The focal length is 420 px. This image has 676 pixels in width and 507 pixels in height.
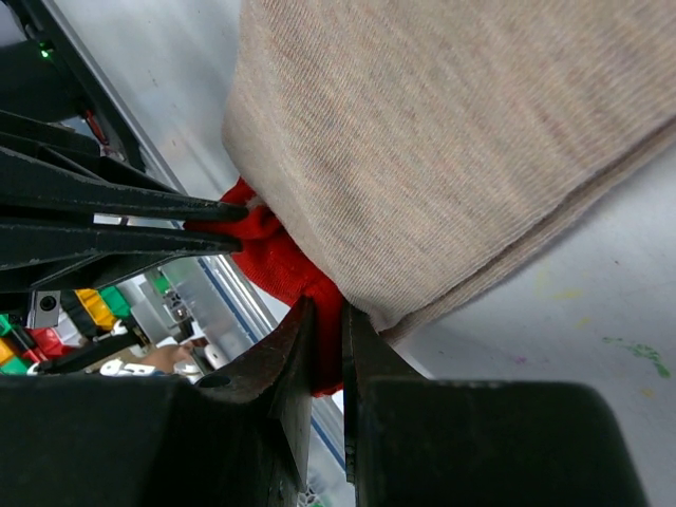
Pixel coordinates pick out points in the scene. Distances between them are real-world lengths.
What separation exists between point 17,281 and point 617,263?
0.172 meters

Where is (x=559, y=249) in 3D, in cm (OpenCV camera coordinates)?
(3.6, 0.0, 7.0)

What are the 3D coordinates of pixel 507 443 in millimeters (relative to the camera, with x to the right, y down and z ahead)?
(12, 14, 31)

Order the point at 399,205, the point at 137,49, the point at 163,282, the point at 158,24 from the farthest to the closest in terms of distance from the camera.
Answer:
the point at 163,282 → the point at 137,49 → the point at 158,24 → the point at 399,205

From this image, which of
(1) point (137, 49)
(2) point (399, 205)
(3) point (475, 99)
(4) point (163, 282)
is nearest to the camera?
(3) point (475, 99)

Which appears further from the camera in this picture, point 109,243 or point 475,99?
point 109,243

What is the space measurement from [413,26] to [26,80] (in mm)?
361

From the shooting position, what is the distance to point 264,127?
0.109 metres

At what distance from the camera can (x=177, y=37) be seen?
15.1cm

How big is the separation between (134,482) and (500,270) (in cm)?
7.0

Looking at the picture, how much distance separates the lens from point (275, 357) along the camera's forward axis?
0.285 feet

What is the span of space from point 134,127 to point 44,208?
21.1 cm

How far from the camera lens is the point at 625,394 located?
7.6cm

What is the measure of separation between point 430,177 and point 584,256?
1.18 inches

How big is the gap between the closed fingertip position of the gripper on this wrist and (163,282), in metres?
0.745

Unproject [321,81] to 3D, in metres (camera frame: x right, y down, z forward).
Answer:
(-0.005, -0.035, 0.085)

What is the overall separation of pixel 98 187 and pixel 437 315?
9.8cm

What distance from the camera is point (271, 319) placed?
10.46 inches

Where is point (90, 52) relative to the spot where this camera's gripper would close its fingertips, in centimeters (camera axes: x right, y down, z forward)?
(-17.4, -15.7, 13.7)

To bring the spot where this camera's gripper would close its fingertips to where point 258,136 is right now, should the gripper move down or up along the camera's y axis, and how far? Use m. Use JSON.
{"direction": "up", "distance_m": 0.050}

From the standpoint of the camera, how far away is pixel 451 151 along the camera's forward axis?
74mm

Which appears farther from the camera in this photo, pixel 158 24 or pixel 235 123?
pixel 158 24

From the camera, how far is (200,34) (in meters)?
0.135

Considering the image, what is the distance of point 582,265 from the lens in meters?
0.069

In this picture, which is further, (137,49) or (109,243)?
(137,49)

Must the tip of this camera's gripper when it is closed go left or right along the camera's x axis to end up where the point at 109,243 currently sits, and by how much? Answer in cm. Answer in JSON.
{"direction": "left", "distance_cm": 6.0}

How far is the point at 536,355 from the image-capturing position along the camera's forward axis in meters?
0.090
